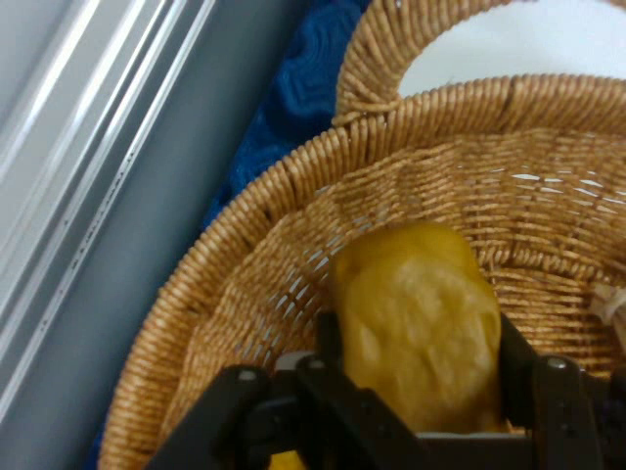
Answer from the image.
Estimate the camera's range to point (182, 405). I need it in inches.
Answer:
8 inches
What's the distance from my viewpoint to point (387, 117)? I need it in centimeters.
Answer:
20 centimeters
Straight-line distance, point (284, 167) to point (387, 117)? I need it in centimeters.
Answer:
4 centimeters
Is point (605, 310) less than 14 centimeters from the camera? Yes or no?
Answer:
No
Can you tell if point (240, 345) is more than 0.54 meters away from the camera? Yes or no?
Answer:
No
